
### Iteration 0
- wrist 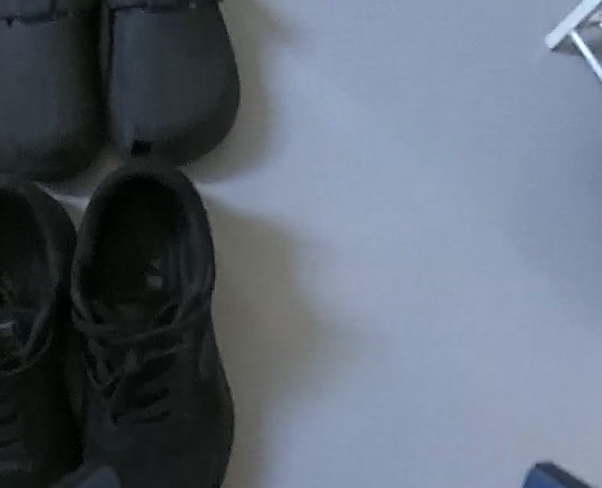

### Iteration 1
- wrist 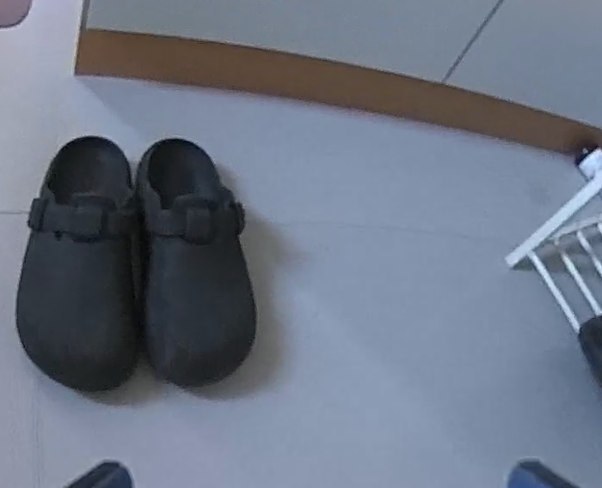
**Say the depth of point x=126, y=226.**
Roughly 58.3 cm

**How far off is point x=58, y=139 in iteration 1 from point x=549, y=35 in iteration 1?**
Roughly 66.0 cm

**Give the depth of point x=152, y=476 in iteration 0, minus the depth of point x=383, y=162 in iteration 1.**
-48.0 cm

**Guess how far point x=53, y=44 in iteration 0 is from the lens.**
Roughly 47.9 cm

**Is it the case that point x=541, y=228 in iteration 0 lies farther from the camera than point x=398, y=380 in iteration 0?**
Yes

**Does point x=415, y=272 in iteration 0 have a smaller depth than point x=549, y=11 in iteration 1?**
Yes

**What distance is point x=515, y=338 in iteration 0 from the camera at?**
Roughly 55.3 cm

